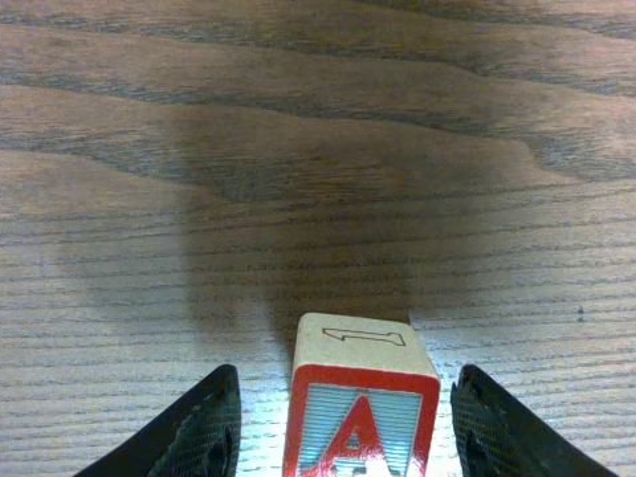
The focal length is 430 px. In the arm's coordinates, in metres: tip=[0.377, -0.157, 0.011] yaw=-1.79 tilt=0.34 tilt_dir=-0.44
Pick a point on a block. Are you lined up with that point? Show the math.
Block: at (365, 386)
Going straight down, the gripper lands at: (339, 391)
Gap right in the picture ≈ 0.005 m
Gap up in the picture ≈ 0.006 m
Picture right, in the arm's axes = (cos(yaw), sin(yaw)) = (cos(-1.79), sin(-1.79)) = (-0.217, -0.976)
Picture up, in the arm's axes = (-sin(yaw), cos(yaw)) = (0.976, -0.217)
Move = gap right · picture right + gap up · picture up = 0.005 · (-0.217, -0.976) + 0.006 · (0.976, -0.217) = (0.005, -0.006) m
Target = tip + move = (0.377, -0.157) + (0.005, -0.006) = (0.382, -0.163) m
Distance to move = √(0.005² + (-0.006)²) = 0.008 m
Lined up (within 0.02 m)? 0.008 < 0.02, so yes
